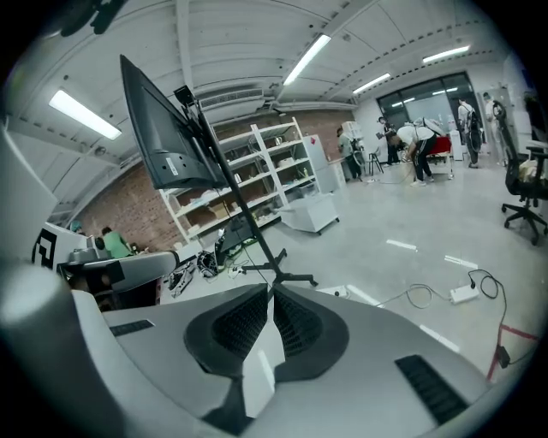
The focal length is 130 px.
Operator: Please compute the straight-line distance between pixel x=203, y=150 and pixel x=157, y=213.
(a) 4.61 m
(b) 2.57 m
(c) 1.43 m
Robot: (b) 2.57 m
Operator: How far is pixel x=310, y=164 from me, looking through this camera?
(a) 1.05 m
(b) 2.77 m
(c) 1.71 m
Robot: (b) 2.77 m
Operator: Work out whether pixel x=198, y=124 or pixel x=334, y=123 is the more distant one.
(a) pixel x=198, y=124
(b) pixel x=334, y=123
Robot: (b) pixel x=334, y=123
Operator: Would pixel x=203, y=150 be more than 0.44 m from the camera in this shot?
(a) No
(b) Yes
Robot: (b) Yes
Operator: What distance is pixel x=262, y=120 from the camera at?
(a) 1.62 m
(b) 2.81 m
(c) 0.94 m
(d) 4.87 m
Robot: (b) 2.81 m
